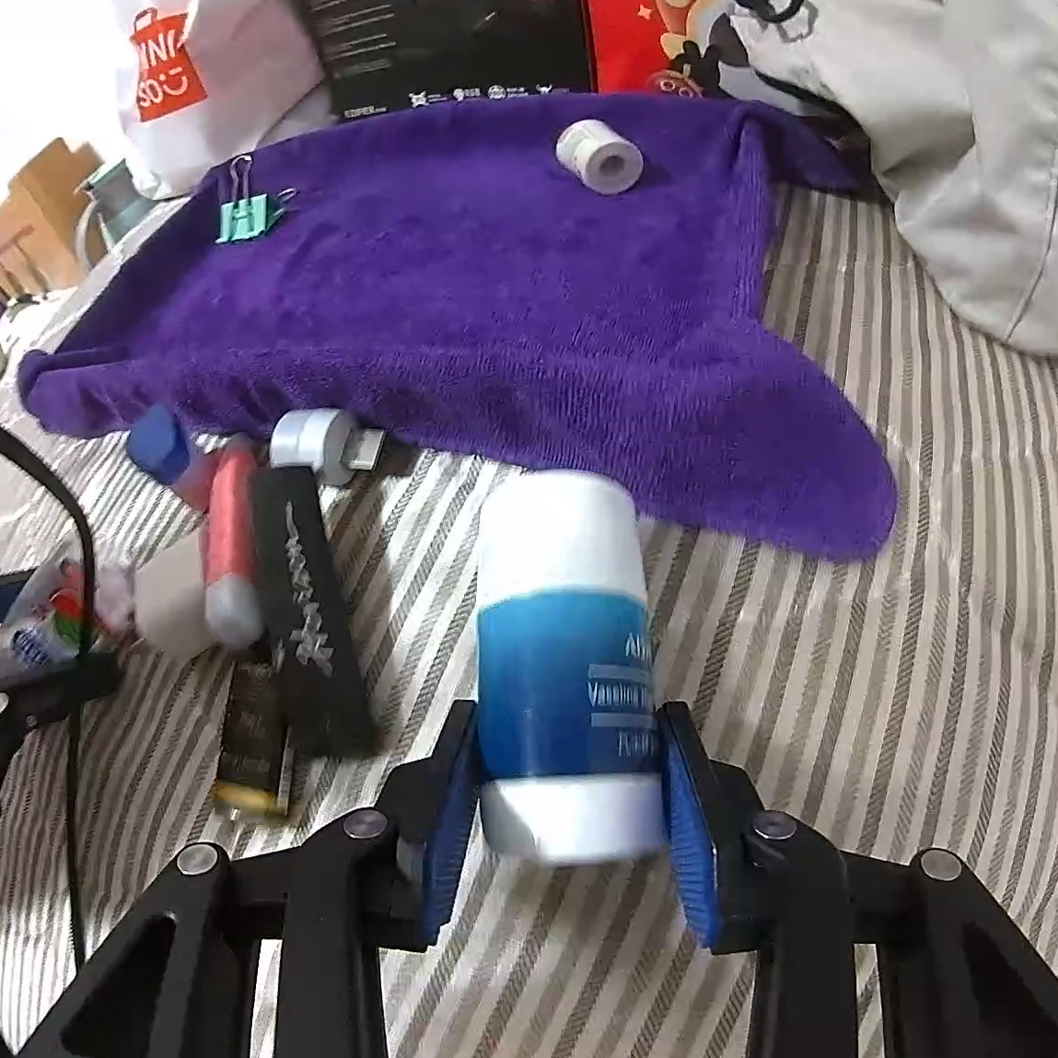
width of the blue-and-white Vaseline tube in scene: 3 cm
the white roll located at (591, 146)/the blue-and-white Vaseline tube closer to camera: The blue-and-white Vaseline tube
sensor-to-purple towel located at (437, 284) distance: 19 cm
